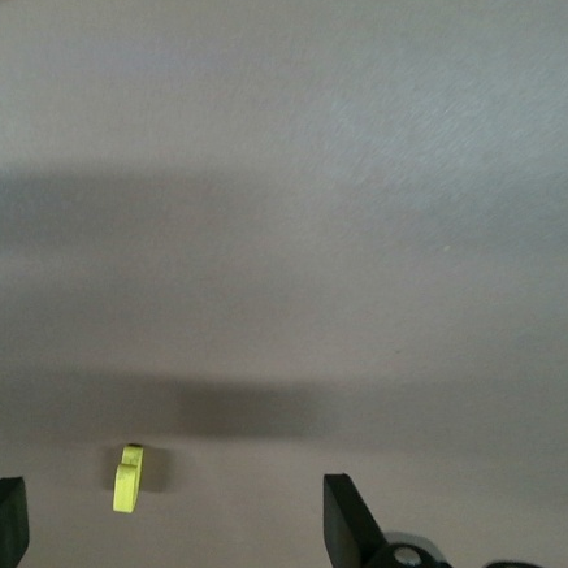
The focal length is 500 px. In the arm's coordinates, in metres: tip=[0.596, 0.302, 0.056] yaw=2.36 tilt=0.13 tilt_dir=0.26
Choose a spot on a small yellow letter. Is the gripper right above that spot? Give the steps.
Small yellow letter: at (130, 480)
Spot straight below the gripper: (192, 404)
Error right in the image ≈ -0.025 m
Error up in the image ≈ -0.026 m
Image right, in the arm's axes = (cos(yaw), sin(yaw)) = (cos(2.36), sin(2.36)) = (-0.710, 0.704)
Image up, in the arm's axes = (-sin(yaw), cos(yaw)) = (-0.704, -0.710)
Move = error right * image right + error up * image up = -0.025 * (-0.710, 0.704) + (-0.026) * (-0.704, -0.710) = (0.036, 0.001) m
New position = tip + move = (0.596, 0.302) + (0.036, 0.001) = (0.632, 0.303) m
Length of the move = sqrt(0.036^2 + 0.001^2) = 0.036 m
Lined up (within 0.02 m)? 0.036 >= 0.02, so no
